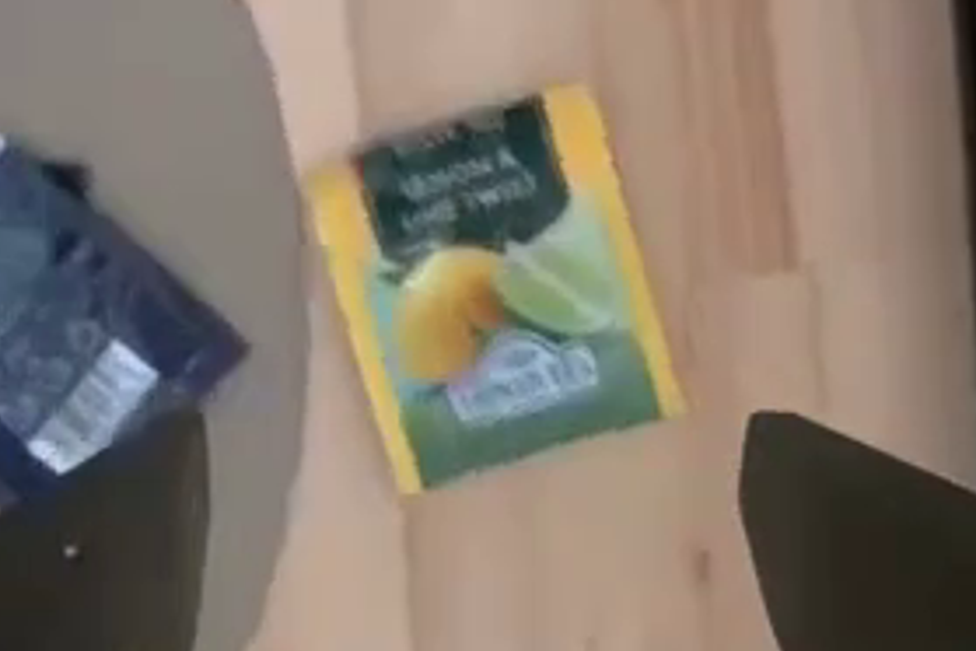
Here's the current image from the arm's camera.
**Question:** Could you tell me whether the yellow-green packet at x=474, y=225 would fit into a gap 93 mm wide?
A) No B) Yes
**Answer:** B) Yes

